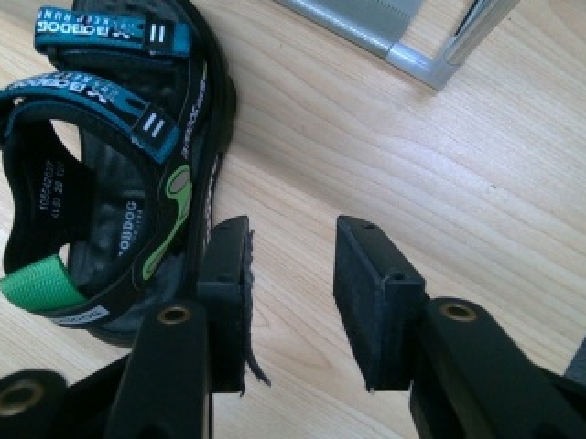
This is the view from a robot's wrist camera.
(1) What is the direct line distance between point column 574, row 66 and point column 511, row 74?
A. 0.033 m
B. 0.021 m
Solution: A.
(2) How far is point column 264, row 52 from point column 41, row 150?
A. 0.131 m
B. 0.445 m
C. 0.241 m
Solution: A.
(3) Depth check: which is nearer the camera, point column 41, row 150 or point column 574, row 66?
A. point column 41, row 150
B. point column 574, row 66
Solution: A.
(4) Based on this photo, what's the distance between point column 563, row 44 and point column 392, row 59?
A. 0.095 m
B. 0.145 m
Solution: A.
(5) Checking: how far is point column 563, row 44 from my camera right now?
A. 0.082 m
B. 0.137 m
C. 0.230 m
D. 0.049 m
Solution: C.
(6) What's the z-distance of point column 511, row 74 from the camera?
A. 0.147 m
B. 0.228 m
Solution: B.
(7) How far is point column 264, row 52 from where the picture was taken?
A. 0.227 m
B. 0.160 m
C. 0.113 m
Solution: A.
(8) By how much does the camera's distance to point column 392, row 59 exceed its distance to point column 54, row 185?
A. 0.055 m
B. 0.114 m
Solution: A.
